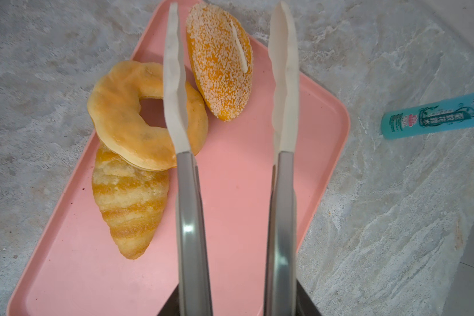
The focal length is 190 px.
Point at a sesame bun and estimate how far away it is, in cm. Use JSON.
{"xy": [219, 61], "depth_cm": 18.3}
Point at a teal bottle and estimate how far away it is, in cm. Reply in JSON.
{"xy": [449, 115], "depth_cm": 21.1}
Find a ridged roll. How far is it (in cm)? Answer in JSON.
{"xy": [130, 207], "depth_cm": 18.1}
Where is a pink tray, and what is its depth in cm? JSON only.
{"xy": [241, 225], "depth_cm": 24.7}
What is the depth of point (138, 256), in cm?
20.2
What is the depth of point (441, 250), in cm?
32.6
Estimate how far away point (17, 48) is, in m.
0.20
